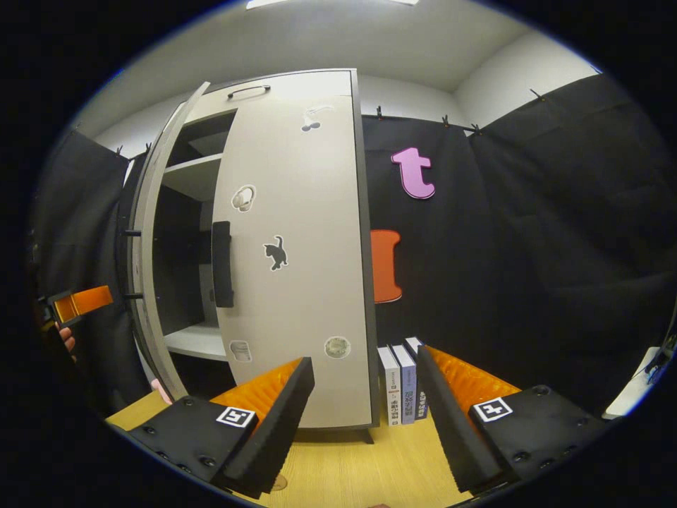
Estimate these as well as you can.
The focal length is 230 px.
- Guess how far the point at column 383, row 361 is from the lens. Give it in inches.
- ~17.8 inches
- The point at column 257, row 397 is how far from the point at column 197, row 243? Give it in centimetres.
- ~64.7 centimetres
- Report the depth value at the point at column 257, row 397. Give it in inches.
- ~3.4 inches
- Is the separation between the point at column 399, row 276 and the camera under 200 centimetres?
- yes
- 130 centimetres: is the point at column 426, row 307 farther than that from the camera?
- no
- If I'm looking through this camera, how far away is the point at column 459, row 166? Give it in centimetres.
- ~84.3 centimetres
